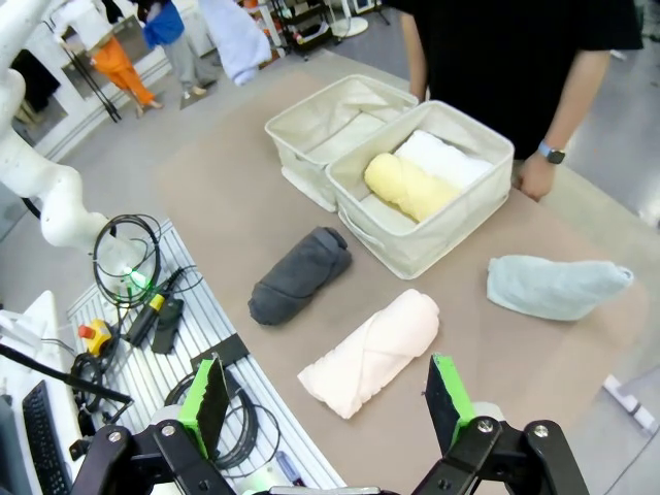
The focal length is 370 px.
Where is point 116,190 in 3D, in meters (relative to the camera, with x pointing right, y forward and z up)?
(-1.765, 2.692, 0.542)

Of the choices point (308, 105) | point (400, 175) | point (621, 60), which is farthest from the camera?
point (621, 60)

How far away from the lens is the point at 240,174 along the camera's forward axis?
3.012 ft

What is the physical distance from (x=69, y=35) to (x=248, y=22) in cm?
353.1

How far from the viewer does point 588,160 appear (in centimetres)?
172.2

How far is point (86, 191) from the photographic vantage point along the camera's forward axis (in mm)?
2865

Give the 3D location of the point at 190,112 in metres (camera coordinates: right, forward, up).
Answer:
(-1.234, 2.960, 1.257)

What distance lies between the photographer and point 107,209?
2.584 metres

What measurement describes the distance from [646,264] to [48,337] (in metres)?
2.462

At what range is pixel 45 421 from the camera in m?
0.742

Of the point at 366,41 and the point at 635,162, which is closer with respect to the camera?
the point at 635,162

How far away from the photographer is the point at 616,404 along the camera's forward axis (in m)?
1.110

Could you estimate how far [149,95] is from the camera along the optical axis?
3169mm

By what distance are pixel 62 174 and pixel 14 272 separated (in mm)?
3020

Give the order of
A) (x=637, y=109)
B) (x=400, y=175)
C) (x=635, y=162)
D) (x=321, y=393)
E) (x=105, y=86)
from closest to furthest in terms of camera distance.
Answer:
(x=321, y=393) → (x=400, y=175) → (x=635, y=162) → (x=637, y=109) → (x=105, y=86)

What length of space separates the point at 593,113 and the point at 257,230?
2.328 metres

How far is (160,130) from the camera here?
296.4cm

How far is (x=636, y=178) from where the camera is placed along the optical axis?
1.577 metres

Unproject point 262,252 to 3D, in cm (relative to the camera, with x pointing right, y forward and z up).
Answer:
(-14.2, 76.4, 0.9)

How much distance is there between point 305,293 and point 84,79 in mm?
4092

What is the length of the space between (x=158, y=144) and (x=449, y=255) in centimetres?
290.0

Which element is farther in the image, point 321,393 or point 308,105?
point 308,105

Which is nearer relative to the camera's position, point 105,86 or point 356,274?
point 356,274
